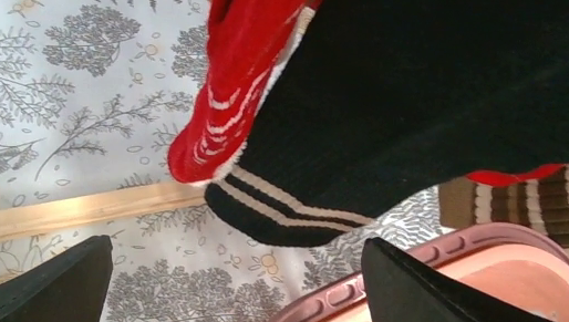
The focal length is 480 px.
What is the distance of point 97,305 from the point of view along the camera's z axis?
132 millimetres

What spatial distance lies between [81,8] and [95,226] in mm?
170

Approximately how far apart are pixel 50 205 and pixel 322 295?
179 mm

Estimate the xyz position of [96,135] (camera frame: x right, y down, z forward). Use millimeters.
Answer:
(-137, -18, 336)

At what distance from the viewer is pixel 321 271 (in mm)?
370

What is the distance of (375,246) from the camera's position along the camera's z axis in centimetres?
13.9

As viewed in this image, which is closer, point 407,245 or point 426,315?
point 426,315

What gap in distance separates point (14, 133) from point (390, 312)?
29.4cm

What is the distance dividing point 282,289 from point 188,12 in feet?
0.769

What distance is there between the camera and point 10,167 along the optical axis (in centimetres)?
30.9

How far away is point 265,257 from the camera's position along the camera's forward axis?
35.6 centimetres

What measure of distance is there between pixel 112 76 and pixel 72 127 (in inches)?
1.97

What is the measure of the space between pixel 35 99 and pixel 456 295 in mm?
321

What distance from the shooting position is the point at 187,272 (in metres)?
0.332

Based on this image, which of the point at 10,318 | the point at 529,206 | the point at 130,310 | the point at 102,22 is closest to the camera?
the point at 10,318

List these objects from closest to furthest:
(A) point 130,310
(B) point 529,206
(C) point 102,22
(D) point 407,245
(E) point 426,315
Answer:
(E) point 426,315 → (B) point 529,206 → (A) point 130,310 → (C) point 102,22 → (D) point 407,245

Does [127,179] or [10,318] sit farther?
[127,179]

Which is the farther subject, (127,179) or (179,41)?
(179,41)

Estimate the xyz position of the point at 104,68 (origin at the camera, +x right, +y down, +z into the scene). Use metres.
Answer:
(-0.136, -0.070, 0.352)

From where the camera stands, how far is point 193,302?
1.076 ft

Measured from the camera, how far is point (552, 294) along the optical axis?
23.6 cm

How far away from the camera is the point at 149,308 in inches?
12.45

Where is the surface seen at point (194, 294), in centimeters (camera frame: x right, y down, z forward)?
(-6.5, 9.5, 33.0)
